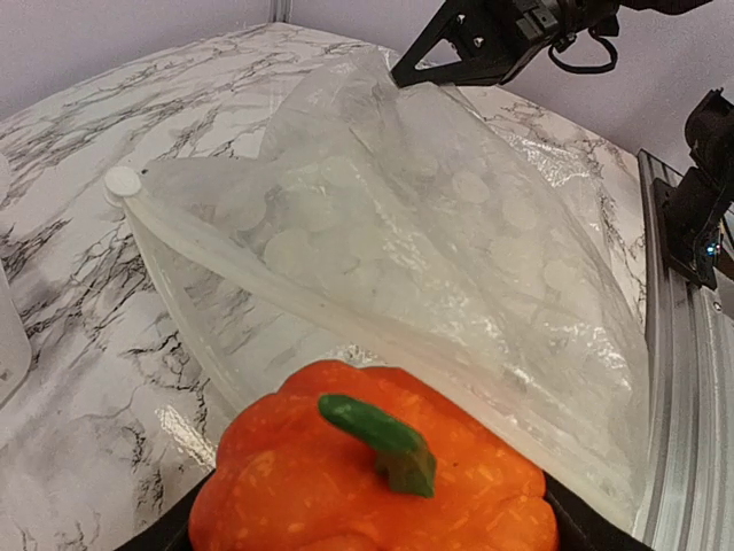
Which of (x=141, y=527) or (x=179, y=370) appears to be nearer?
(x=141, y=527)

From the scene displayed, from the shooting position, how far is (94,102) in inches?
13.36

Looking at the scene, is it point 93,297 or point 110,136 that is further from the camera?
point 110,136

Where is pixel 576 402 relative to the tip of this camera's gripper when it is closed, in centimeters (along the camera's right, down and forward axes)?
(9.1, 0.1, 6.2)

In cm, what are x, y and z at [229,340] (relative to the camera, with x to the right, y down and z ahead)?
(-7.1, 2.8, 18.1)

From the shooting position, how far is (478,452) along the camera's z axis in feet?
0.215

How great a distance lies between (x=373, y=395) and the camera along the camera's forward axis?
7.4 cm

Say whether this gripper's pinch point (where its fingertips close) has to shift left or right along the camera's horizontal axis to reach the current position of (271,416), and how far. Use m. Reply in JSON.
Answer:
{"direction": "left", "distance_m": 0.021}

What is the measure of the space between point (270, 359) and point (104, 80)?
0.488 m

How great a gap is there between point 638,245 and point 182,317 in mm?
365

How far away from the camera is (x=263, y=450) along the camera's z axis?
62 mm

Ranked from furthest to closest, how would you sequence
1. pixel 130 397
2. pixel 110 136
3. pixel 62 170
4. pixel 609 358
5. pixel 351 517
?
pixel 110 136
pixel 62 170
pixel 609 358
pixel 130 397
pixel 351 517

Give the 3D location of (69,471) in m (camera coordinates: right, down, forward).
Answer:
(-0.135, 0.083, 0.121)

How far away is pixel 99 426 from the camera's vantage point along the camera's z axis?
0.453 ft

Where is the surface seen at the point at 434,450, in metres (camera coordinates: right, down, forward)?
(0.011, 0.030, 0.065)

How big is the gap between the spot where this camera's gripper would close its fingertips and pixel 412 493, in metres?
0.041

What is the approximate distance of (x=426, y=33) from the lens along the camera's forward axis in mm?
227

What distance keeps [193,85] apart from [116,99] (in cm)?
9.5

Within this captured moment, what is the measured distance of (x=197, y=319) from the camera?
185 mm

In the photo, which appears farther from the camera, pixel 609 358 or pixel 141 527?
pixel 609 358

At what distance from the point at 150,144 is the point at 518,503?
0.360 m

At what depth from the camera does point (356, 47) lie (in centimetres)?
54.7

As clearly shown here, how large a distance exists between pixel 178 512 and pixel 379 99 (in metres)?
0.244

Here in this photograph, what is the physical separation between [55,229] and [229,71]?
1.027 feet

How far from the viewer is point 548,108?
0.536 m

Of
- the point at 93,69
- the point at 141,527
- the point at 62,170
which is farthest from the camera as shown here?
the point at 93,69

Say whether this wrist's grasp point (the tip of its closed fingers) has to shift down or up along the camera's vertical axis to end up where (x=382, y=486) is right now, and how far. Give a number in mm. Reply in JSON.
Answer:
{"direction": "up", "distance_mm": 20}
